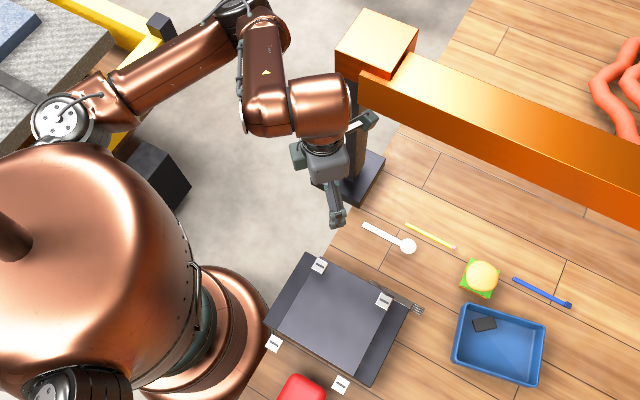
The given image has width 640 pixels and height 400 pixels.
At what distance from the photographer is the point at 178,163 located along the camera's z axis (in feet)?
6.789

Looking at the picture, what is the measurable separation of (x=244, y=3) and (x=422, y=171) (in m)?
0.601

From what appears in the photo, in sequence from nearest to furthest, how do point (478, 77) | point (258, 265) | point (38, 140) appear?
point (38, 140), point (478, 77), point (258, 265)

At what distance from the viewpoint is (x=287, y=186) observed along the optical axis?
200.3cm

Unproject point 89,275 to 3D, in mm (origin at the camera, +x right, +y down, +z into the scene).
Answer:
(-326, 107, 634)

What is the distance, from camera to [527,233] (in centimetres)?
107.0

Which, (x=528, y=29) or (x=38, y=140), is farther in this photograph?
(x=528, y=29)

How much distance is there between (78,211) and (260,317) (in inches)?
40.13

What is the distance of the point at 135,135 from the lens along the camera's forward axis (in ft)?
7.012

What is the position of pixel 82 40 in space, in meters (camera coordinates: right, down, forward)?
(-0.774, -0.520, 1.462)

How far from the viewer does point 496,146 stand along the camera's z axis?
678mm

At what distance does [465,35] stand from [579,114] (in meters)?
0.385

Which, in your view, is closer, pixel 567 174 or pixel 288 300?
pixel 567 174

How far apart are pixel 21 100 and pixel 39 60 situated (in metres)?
0.154

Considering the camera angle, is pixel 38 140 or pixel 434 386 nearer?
pixel 38 140

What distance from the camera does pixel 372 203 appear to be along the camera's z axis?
111.5 cm

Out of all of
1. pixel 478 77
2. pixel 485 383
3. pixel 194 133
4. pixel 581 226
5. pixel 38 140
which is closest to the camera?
pixel 38 140

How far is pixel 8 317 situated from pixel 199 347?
0.670 meters

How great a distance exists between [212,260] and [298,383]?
1087 millimetres

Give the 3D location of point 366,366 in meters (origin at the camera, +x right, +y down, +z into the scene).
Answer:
(0.094, 0.338, 0.911)

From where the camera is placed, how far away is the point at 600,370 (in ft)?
3.108

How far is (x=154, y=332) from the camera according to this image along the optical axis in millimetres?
717

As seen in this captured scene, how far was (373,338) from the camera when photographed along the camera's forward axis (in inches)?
36.69
